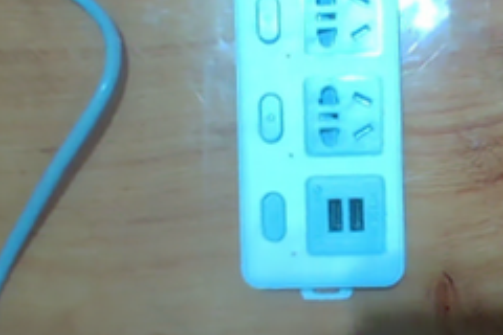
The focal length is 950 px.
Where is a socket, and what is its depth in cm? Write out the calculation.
Location: (344, 128)
Edge pixels: (343, 78), (343, 155)
Size in the image = 155 - 78 = 77 px
Real size ≈ 3.3 cm
Distance from the camera = focal length · real size / size in the image = 950 · 3.3 / 77 = 40.7 cm
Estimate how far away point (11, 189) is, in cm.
43.6
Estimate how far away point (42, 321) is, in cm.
43.6
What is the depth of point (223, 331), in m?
0.433
